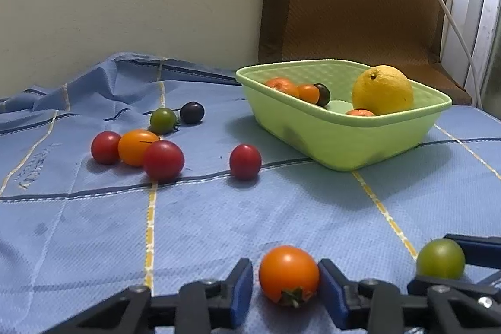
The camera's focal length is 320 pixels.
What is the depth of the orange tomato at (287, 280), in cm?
14.4
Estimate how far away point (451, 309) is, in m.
0.084
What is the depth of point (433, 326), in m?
0.078
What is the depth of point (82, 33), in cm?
34.1
